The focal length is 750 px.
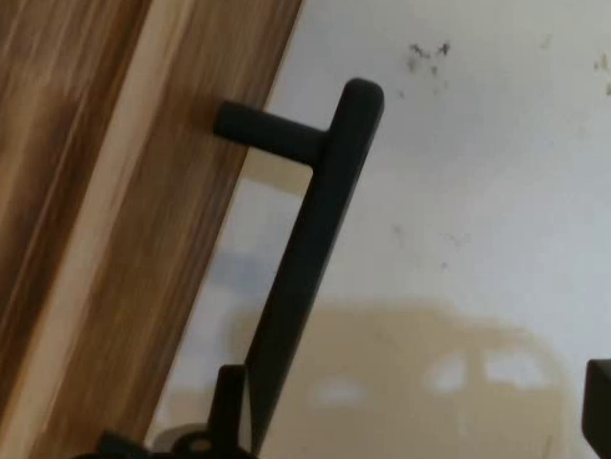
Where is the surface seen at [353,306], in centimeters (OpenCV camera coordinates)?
(2.1, 3.3, 32.7)

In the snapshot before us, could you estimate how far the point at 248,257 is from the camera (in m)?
0.339

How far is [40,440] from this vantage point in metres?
0.226

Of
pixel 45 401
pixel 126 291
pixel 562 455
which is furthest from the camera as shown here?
pixel 562 455

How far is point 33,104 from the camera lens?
20.8cm

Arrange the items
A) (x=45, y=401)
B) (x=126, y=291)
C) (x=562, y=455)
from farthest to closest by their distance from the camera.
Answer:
(x=562, y=455) > (x=126, y=291) > (x=45, y=401)

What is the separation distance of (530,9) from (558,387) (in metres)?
0.157

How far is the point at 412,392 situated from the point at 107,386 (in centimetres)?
12.8

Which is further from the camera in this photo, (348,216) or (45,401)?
(348,216)

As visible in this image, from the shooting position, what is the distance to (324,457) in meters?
0.322

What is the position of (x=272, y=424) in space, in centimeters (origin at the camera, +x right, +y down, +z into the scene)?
(-1.4, 8.6, 32.8)

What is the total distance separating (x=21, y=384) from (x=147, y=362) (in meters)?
0.081

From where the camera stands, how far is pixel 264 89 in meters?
0.331

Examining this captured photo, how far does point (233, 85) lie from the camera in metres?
0.286

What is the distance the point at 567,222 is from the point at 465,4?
103mm

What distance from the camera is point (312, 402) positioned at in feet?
1.069

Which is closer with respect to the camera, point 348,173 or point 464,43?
point 348,173

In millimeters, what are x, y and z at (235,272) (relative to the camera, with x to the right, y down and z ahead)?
(-32, 19, 339)

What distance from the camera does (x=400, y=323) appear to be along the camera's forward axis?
0.323 metres

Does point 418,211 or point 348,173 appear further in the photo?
point 418,211

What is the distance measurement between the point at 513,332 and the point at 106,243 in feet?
0.572

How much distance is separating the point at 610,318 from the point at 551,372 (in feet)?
0.103

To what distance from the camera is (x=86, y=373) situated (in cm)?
24.1
